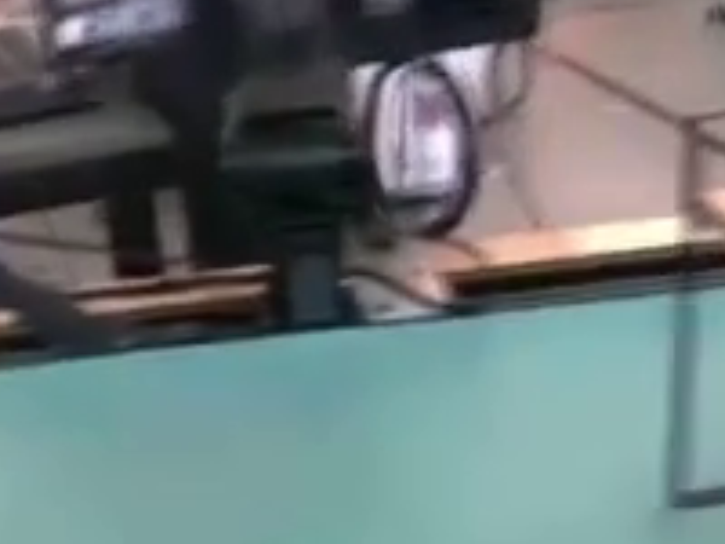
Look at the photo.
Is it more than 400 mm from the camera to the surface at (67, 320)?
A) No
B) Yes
B)
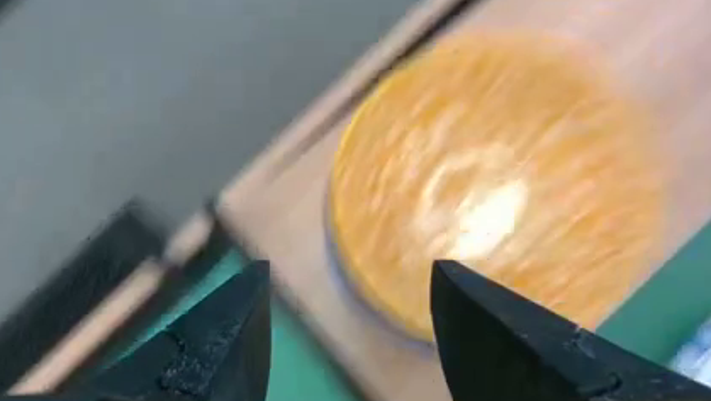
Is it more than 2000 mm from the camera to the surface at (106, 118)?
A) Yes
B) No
B)
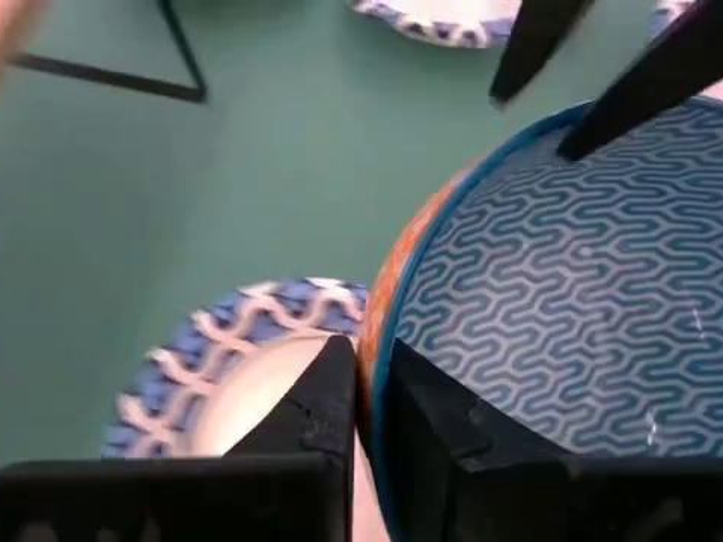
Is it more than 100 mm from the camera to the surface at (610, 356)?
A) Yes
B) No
A)
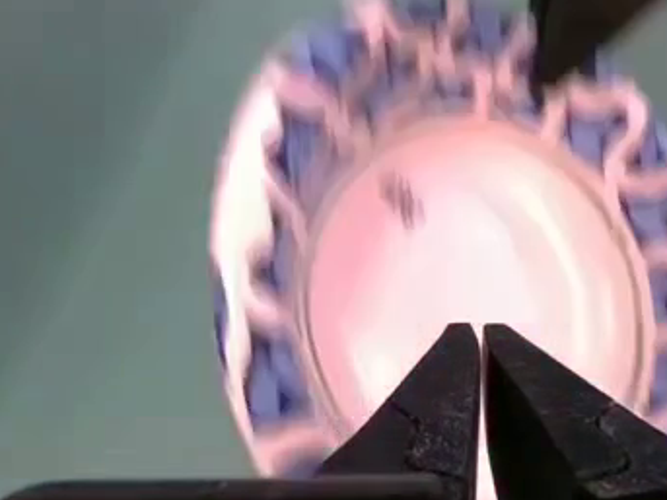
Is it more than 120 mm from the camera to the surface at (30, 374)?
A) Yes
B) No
A)
